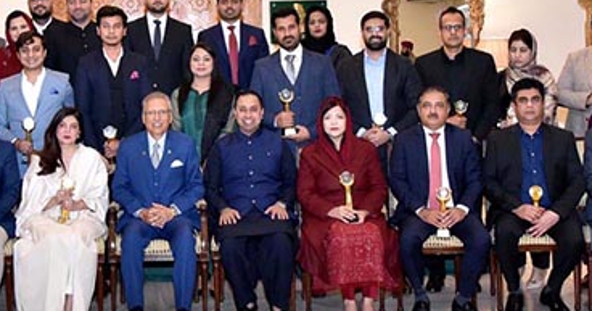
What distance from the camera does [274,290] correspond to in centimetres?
558

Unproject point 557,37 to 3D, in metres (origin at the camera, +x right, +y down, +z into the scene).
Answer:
(2.33, -1.06, 9.78)

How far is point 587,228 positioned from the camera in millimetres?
6099

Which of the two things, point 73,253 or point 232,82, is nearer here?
point 73,253

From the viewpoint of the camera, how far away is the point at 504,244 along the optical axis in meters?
5.82

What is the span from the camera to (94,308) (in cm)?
597

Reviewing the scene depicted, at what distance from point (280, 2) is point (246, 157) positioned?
405cm

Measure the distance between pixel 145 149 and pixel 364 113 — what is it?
4.78 ft

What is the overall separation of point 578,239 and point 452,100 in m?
1.29

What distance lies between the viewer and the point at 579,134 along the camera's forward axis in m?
7.13

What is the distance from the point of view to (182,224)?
559cm

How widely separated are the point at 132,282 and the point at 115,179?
24.9 inches

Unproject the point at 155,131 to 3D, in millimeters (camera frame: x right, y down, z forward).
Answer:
(-765, -129, 5696)

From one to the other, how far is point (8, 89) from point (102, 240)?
114cm

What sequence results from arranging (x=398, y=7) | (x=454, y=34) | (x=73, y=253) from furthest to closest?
(x=398, y=7) > (x=454, y=34) > (x=73, y=253)

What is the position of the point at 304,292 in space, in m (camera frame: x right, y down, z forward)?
(0.04, 0.74, 5.82)

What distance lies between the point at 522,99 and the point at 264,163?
4.84 feet

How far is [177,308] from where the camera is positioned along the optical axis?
214 inches

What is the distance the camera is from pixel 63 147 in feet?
18.7

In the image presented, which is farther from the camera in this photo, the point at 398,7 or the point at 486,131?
the point at 398,7

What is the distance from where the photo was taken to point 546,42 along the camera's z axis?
9.80 m

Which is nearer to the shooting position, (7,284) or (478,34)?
(7,284)

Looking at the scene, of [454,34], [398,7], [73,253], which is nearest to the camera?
[73,253]
